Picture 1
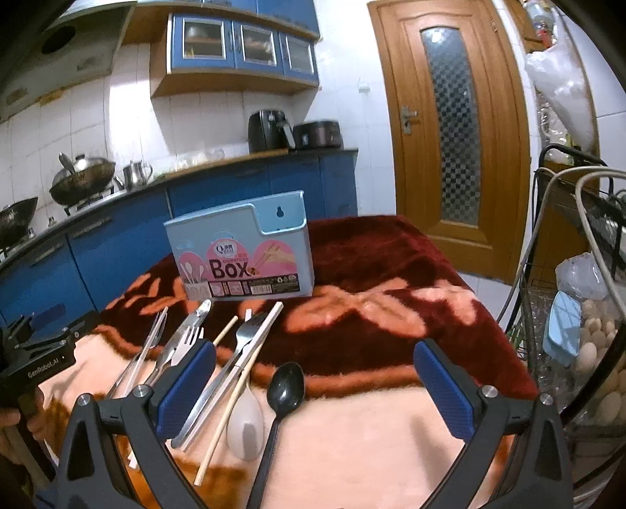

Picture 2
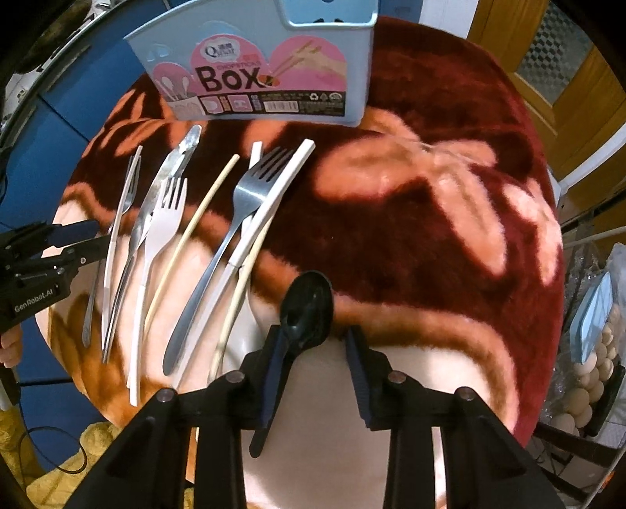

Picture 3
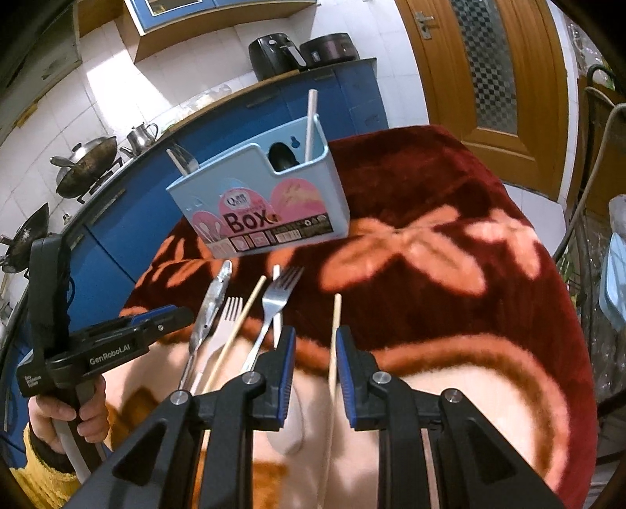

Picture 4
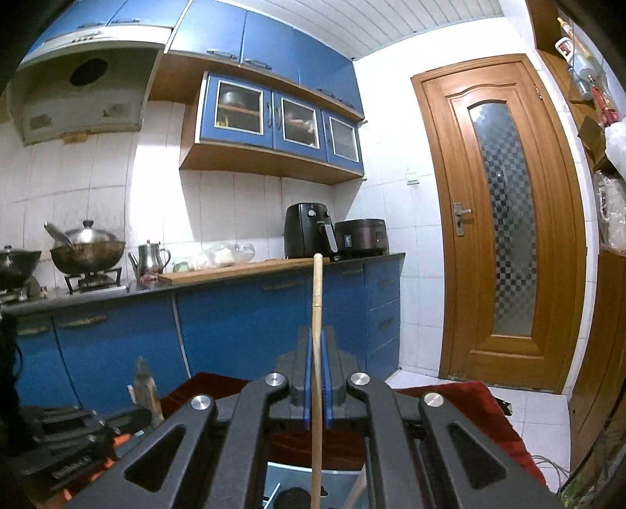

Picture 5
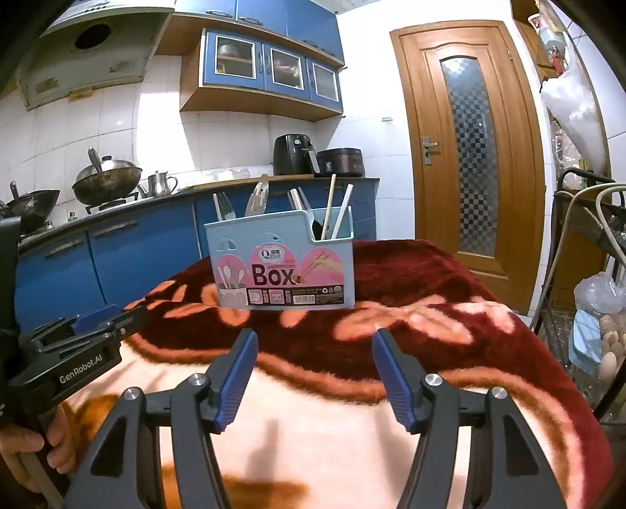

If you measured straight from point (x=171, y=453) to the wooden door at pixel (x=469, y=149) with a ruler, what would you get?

About 162.5 cm apart.

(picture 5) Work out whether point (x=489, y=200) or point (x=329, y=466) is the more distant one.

Point (x=489, y=200), by depth.

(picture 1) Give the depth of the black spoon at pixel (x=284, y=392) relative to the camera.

About 14.9 cm.

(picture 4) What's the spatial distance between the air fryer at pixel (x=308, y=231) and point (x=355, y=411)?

approx 111.2 cm

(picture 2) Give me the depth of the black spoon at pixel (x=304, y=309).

Depth: 11.1 cm.

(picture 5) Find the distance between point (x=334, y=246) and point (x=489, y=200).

roughly 135.6 cm

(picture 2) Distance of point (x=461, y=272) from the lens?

Roughly 12.4 cm from the viewpoint.

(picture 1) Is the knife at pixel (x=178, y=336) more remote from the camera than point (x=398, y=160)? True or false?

false

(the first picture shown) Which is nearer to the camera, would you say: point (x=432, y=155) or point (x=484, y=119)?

Point (x=484, y=119) is closer.

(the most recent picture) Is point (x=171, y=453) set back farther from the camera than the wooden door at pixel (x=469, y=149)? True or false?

false

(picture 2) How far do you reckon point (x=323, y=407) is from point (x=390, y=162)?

About 15.5 cm, straight-line.

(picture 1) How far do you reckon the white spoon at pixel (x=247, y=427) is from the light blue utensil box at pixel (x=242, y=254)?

Looks like 19.0 cm.

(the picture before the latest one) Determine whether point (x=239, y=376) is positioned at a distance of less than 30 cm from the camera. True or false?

false

